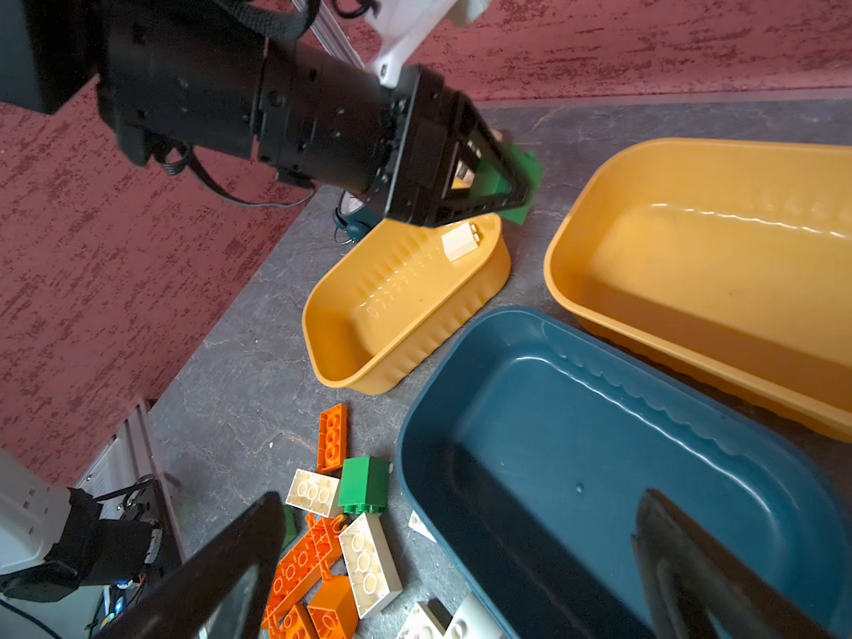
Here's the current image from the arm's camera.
Left or right: where is the white block at (x=372, y=573) relative to the jaws? left
Left or right: where is the green brick at (x=365, y=471) relative to the jaws? left
Depth to the white block at (x=372, y=573), please. Use m. Digits only. 0.294
depth of the green brick at (x=365, y=471)
Use m. Digits only. 0.331
Vertically, in the tool's frame, how far is it from the tool tip's line to the white block at (x=372, y=573) in m? Digits only. Use signs: + is down. 0.222
